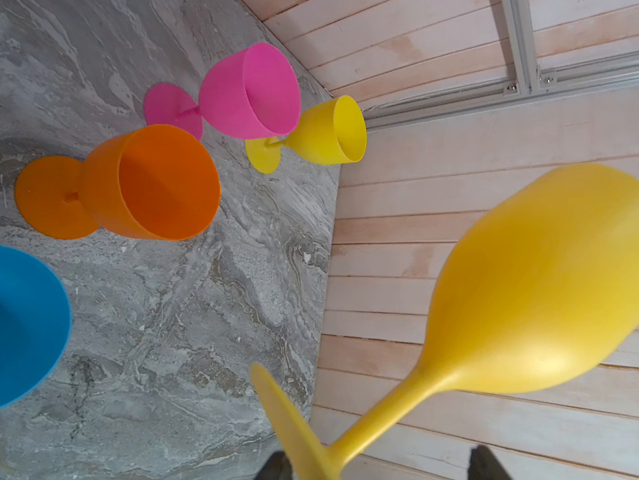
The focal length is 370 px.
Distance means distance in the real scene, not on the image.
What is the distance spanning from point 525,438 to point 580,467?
83 mm

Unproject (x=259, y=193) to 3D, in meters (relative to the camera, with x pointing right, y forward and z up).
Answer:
(-0.088, 0.609, 0.066)

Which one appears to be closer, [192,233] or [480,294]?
[480,294]

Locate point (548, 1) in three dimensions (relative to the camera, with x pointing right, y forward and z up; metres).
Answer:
(0.336, 0.508, 0.325)

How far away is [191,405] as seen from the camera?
0.51 metres

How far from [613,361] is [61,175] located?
2.408ft

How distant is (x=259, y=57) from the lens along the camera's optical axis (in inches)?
15.95

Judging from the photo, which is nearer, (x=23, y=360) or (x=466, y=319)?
(x=466, y=319)

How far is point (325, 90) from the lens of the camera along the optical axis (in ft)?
2.51

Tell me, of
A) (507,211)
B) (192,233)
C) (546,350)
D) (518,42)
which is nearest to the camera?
(546,350)

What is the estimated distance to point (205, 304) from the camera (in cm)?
52.6

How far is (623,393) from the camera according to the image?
1.568 feet

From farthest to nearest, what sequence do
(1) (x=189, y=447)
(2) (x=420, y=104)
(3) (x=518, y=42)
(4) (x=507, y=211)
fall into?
(2) (x=420, y=104), (3) (x=518, y=42), (1) (x=189, y=447), (4) (x=507, y=211)

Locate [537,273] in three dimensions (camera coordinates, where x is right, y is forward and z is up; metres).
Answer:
(0.084, 0.130, -0.012)

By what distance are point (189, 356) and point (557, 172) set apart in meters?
0.47

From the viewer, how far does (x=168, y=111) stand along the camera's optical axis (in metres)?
0.49

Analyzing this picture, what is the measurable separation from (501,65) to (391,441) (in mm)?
675

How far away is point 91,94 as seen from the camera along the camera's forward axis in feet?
1.42

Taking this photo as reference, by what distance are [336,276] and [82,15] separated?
0.56 metres

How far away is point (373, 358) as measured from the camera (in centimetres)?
72.6

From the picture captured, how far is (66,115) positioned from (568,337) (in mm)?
466

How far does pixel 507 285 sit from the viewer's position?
5.23 inches

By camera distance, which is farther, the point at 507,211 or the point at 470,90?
the point at 470,90
